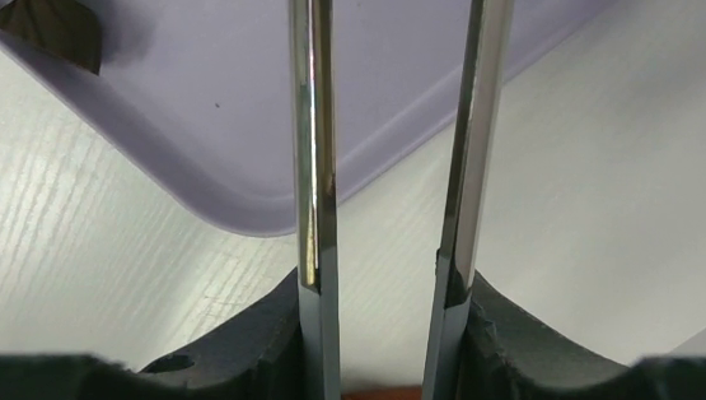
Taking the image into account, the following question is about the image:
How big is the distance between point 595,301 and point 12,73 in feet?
0.754

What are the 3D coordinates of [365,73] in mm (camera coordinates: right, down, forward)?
(4, -40, 172)

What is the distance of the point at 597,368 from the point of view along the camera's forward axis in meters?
0.068

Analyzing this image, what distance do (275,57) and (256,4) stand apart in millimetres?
17

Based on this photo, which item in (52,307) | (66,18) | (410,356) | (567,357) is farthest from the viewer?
(52,307)

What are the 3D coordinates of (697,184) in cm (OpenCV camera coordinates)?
(11.4, -0.5, 17.4)

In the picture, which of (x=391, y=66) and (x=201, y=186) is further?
(x=201, y=186)

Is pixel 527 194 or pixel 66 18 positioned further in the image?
pixel 527 194

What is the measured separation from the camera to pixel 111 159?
212 mm

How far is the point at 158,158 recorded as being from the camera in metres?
0.197

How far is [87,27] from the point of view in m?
0.167

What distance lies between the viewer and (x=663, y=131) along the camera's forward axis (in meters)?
0.167

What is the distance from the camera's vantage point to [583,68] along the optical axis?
0.161m

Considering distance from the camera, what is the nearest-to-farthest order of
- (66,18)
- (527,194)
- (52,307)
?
(66,18) < (527,194) < (52,307)

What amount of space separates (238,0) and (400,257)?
0.108 m

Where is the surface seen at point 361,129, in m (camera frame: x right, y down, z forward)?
(0.003, -0.023, 0.183)

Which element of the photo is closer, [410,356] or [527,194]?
[527,194]

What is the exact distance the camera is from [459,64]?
16.5 centimetres

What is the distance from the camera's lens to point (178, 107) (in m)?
0.191

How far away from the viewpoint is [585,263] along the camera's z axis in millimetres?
199

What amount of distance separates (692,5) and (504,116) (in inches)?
2.37

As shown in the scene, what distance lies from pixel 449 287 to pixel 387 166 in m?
0.076

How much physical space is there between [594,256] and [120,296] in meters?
0.202
